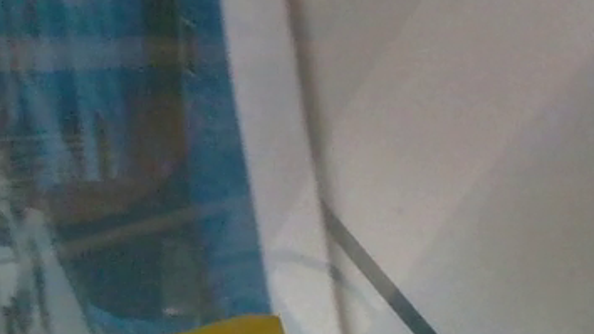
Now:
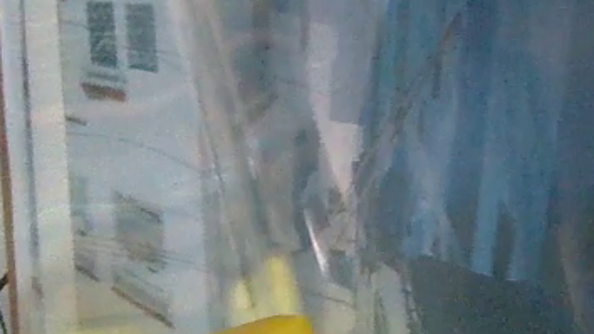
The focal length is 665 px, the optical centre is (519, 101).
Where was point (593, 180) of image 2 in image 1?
[142, 50]
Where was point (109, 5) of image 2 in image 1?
out of view
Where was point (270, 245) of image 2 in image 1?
out of view
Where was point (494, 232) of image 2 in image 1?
[95, 133]
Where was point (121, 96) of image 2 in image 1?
out of view
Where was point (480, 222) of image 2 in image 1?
[85, 129]
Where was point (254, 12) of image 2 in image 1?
out of view
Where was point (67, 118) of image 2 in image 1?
out of view
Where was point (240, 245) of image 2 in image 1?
out of view
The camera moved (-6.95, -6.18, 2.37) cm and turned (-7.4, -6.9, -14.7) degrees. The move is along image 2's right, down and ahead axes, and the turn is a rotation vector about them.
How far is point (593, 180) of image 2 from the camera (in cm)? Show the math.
Match in image 1: (142, 50)
Lens distortion: small
Corrected for the turn = (142, 50) rotated by (7.4, 6.9, 14.7) degrees = (267, -114)
Disparity in x = 267 − 593 = -326 px
Pixels from centre = 267 − 519 = -252 px
Depth = (focal length × move right − pixels from centre × move ahead) / disparity = (665 × (-6.95) − (-252) × 2.37) / (-326) = (-4621.75 − (-597.24)) / (-326) = -4024.51 / (-326) = 12.3 cm
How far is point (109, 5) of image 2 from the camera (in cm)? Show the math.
Match in image 1: out of view, so can't triangulate
Depth by eye ≈ 21.3 cm
